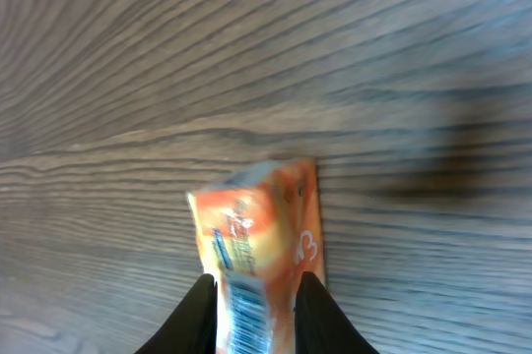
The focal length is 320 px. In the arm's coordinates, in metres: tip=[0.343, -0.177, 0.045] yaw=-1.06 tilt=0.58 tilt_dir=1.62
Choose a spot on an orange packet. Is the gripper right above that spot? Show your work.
Orange packet: at (255, 210)
Going straight down, the gripper lands at: (248, 290)
Gap right in the image: about 0.003 m
Gap up in the image: about 0.027 m
Image right, in the arm's axes = (cos(yaw), sin(yaw)) = (cos(-1.06), sin(-1.06)) = (0.489, -0.872)
Image up, in the arm's axes = (-sin(yaw), cos(yaw)) = (0.872, 0.489)
Move = gap right * image right + gap up * image up = 0.003 * (0.489, -0.872) + 0.027 * (0.872, 0.489) = (0.025, 0.011) m
Goal = tip + move = (0.343, -0.177) + (0.025, 0.011) = (0.368, -0.166) m
Distance to move = sqrt(0.025^2 + 0.011^2) = 0.027 m
Lined up (within 0.02 m)? 0.027 >= 0.02, so no
